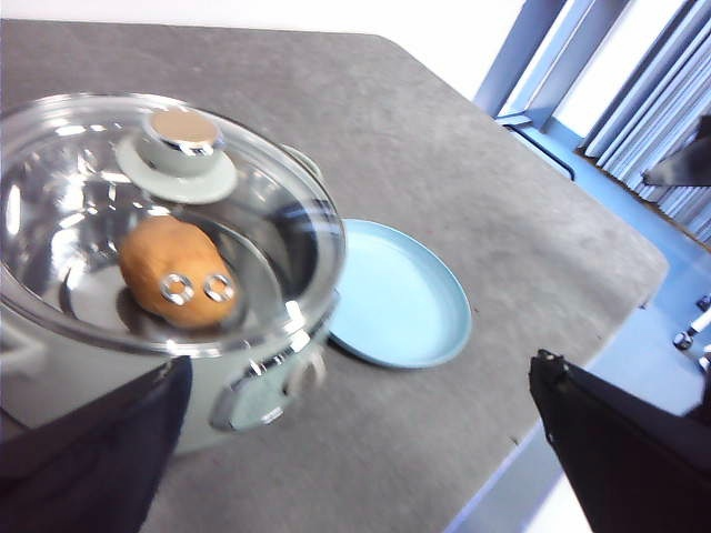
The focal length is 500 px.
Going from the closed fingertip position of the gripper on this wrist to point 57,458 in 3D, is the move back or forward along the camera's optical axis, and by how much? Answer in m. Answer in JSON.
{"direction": "back", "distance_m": 0.051}

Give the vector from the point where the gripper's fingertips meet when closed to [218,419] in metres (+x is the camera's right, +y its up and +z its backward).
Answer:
(-0.090, -0.067, -0.179)

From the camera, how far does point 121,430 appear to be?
0.322ft

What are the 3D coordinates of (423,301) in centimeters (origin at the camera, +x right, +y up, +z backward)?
(6.8, -3.9, -57.0)

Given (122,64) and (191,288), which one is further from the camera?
(122,64)

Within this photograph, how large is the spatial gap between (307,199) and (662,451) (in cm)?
35.5

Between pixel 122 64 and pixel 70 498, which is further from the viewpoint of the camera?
pixel 122 64

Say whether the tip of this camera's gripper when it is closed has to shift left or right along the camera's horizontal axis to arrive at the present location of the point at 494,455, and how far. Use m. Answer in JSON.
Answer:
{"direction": "right", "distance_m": 0.120}

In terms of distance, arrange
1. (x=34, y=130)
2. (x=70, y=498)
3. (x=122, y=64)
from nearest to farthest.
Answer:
(x=70, y=498) < (x=34, y=130) < (x=122, y=64)

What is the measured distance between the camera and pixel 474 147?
93.6 cm

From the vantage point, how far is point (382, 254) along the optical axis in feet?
1.96

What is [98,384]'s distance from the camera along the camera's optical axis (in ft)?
0.88

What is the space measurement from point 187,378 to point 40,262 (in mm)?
290

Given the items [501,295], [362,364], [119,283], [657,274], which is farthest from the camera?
[657,274]

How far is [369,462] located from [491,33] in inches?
58.59

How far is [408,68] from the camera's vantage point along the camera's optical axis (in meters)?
1.11

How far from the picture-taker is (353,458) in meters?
0.41

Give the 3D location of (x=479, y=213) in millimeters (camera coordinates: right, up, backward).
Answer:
(176, 82, -768)

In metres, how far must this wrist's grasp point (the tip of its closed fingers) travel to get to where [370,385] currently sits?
0.34

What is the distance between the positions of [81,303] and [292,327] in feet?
0.58

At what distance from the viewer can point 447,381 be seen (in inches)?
19.88

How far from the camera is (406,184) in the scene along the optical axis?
74.5 cm

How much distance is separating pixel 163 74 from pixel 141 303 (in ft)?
1.52

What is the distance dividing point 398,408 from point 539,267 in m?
0.37

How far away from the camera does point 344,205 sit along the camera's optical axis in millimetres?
651

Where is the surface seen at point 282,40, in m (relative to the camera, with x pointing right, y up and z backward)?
(-0.153, 0.428, -0.955)

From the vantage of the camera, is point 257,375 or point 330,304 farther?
point 330,304
